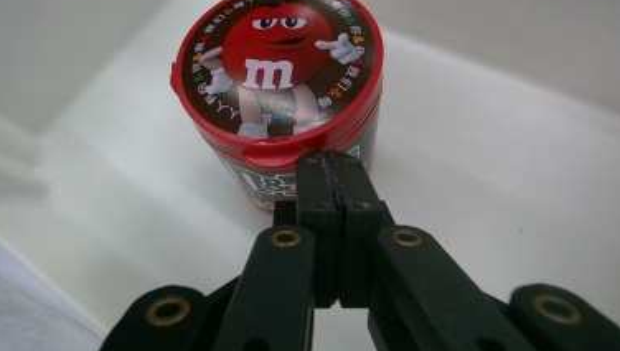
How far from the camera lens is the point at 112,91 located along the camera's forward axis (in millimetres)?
206

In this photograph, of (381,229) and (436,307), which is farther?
(381,229)

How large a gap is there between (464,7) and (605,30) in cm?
5.7

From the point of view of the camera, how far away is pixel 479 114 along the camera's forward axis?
0.18 m

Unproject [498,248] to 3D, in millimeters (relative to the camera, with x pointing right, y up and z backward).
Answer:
(78, -30, -149)

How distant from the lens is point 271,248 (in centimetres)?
6.8

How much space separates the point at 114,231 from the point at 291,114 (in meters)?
0.12

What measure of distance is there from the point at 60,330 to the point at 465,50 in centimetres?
23.5

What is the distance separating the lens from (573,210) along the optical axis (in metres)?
0.15

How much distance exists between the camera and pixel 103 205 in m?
0.18

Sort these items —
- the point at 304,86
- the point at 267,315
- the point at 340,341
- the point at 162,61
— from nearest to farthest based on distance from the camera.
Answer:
the point at 267,315
the point at 304,86
the point at 340,341
the point at 162,61

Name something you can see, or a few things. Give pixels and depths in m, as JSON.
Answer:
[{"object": "red-lidded candy tub", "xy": [281, 58], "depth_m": 0.102}, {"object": "white tray", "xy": [502, 190], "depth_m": 0.159}]

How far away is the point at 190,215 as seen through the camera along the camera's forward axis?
6.68 inches

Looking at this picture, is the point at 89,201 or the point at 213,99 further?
the point at 89,201

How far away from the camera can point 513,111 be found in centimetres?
17.4

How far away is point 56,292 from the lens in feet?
0.53

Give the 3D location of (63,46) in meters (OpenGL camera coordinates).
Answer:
(-0.132, 0.069, -0.188)

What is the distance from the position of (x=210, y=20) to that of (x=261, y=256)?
83 millimetres
